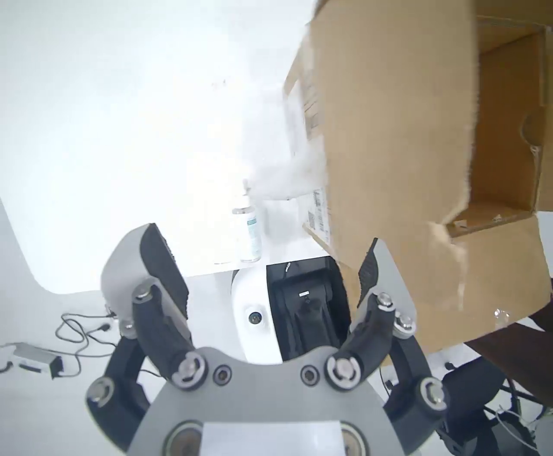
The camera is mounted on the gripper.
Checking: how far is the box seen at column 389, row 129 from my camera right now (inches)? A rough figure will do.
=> About 5 in
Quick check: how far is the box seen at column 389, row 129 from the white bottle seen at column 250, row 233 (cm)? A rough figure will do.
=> About 25 cm
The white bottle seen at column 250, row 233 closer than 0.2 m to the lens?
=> No
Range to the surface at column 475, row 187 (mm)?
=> About 337 mm
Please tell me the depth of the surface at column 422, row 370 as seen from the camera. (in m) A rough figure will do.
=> About 0.07 m
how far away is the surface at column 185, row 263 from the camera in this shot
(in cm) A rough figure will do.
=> About 39 cm
